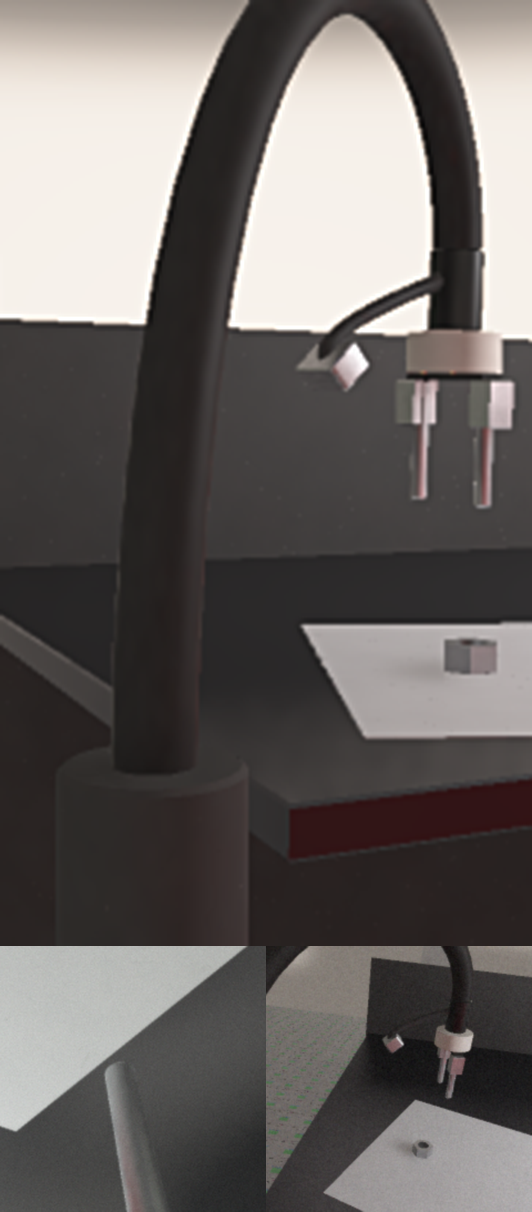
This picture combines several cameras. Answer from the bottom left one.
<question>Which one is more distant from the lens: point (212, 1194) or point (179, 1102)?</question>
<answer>point (212, 1194)</answer>
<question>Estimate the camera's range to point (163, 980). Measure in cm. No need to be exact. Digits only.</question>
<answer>28</answer>
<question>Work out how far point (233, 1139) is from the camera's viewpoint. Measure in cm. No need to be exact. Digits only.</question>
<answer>52</answer>
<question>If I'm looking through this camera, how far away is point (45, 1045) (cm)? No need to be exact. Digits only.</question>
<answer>31</answer>
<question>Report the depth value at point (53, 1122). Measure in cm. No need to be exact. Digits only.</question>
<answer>42</answer>
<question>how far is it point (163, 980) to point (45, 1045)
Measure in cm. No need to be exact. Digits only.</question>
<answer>12</answer>
